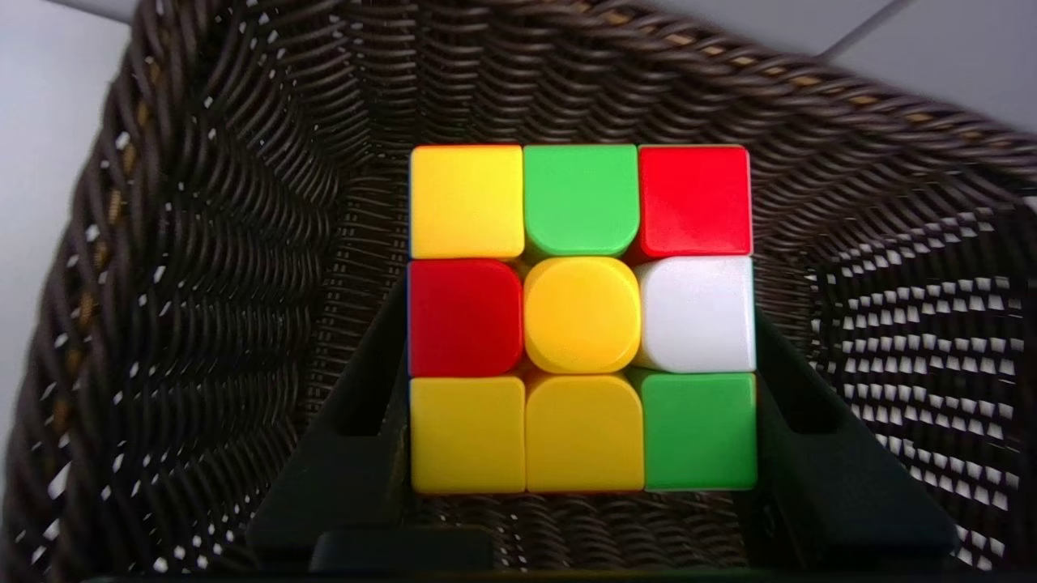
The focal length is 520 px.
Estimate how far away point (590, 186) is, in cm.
8.2
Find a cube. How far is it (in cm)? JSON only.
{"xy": [582, 318], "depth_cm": 8.1}
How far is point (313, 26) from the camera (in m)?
0.156
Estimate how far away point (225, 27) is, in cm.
13.9
